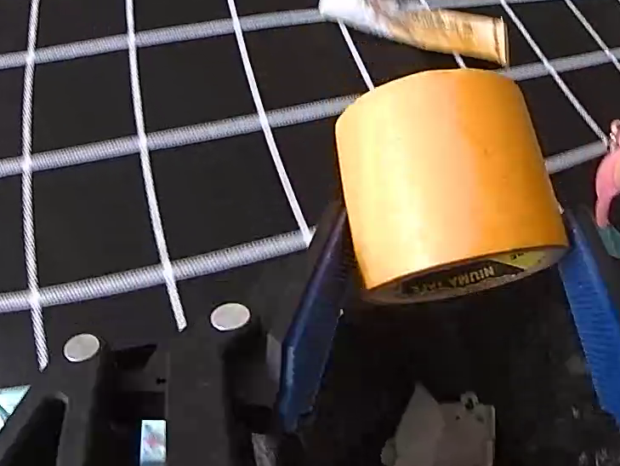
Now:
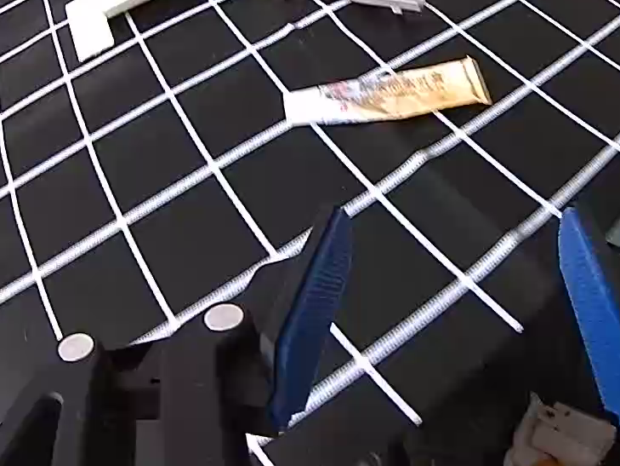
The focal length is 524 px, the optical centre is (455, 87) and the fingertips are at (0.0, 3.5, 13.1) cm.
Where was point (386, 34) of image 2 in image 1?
out of view
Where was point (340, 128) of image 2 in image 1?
[365, 36]
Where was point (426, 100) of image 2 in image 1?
[451, 40]
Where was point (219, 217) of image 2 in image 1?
[224, 69]
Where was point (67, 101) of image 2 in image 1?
out of view
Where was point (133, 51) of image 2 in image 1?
out of view
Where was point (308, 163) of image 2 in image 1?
[323, 50]
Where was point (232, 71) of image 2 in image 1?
out of view
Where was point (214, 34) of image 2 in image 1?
out of view
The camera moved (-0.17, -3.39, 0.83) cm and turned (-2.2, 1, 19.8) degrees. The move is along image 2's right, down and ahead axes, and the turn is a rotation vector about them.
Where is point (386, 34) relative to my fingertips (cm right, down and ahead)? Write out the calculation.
Match in image 1: out of view, so can't triangulate
Estimated depth ≈ 26.8 cm
Right of the camera = (x - centre x) · depth / focal length = (386 - 455) · 26.8 / 524 = -3.5 cm
Down from the camera = (y - centre y) · depth / focal length = (34 - 87) · 26.8 / 524 = -2.7 cm
Offset = (right, down, depth) - fingertips = (-3.5, -2.7, 26.8) - (0.0, 3.5, 13.1) = (-3.5, -6.2, 13.7) cm
If I closed now, would that point be between the fingertips? no
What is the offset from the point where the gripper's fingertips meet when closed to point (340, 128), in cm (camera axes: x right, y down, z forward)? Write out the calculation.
Match in image 1: (365, 36)
Lens distortion: small
With the camera's turn undone = (365, 36) rotated by (2.2, -1, -19.8) degrees = (340, 51)
Shift in y = 51 - 128 = -77 px
Pixels from centre = 51 - 87 = -36 px
Depth = (focal length · move down - pixels from centre · move ahead) / shift = (524 · (-3.39) - (-36) · 0.83) / (-77) = (-1776.36 - (-29.88)) / (-77) = -1746.48 / (-77) = 22.7 cm
Right of the camera = (x - centre x) · depth / focal length = (340 - 455) · 22.7 / 524 = -5.0 cm
Down from the camera = (y - centre y) · depth / focal length = (128 - 87) · 22.7 / 524 = 1.8 cm
Offset = (right, down, depth) - fingertips = (-5.0, 1.8, 22.7) - (0.0, 3.5, 13.1) = (-5.0, -1.7, 9.6) cm
If I closed now, would that point be between the fingertips? no
